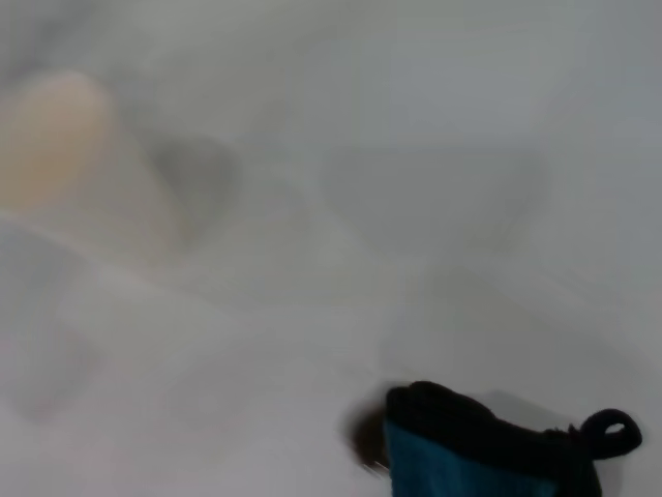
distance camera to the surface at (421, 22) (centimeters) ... 32.4
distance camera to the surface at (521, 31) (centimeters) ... 30.5
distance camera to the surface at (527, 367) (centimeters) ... 24.4
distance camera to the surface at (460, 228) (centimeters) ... 27.3
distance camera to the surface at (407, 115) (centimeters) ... 30.4
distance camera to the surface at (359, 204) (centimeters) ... 29.1
